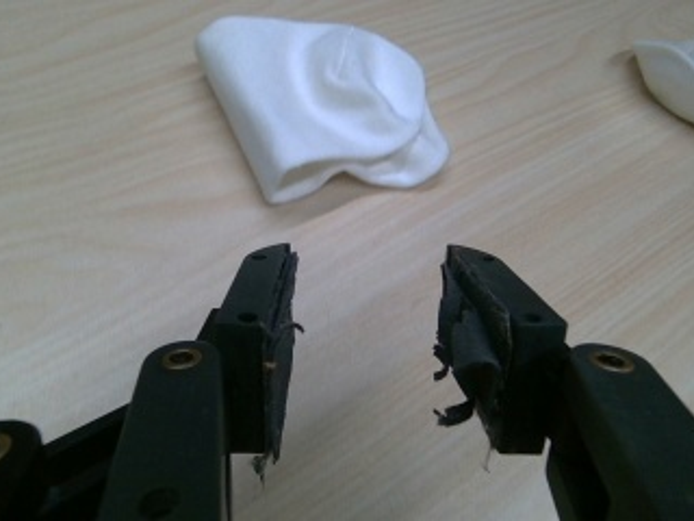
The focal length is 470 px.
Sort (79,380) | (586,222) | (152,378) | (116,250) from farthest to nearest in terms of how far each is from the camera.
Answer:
(586,222) > (116,250) > (79,380) > (152,378)

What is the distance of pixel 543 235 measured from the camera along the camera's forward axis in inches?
7.28

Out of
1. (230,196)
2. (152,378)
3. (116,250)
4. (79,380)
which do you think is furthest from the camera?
(230,196)

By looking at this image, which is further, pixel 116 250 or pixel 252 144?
pixel 252 144

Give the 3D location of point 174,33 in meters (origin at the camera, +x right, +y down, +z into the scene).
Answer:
(-0.080, -0.105, 0.214)

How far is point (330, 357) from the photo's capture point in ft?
0.47

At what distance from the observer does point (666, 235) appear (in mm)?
197

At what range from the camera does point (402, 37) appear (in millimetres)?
244

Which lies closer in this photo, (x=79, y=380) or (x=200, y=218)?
(x=79, y=380)

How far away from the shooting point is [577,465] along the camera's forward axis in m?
0.07

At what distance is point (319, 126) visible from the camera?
0.17 m

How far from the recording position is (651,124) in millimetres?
239

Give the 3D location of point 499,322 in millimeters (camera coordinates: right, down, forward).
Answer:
(25, 10, 78)

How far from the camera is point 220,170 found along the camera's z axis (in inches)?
6.86

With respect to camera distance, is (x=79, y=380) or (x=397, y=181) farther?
(x=397, y=181)

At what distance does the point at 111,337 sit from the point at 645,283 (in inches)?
7.36

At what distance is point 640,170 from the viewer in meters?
0.22

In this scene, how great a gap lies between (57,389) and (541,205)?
0.594 ft

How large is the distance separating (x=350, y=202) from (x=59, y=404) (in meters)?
0.11

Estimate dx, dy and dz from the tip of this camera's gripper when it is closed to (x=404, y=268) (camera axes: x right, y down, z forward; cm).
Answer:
(1.4, -0.5, 5.1)

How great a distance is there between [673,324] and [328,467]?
0.14 m

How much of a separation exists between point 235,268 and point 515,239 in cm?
10.5

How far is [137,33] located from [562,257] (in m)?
0.21

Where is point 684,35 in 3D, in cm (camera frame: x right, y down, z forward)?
(20.9, -13.9, 29.8)

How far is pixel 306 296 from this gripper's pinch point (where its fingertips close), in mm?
43

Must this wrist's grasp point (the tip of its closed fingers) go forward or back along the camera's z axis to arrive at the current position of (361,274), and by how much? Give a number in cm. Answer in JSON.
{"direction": "forward", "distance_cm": 4.7}

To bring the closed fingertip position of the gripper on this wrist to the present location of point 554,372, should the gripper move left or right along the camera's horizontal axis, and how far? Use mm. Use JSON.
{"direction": "right", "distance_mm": 27}
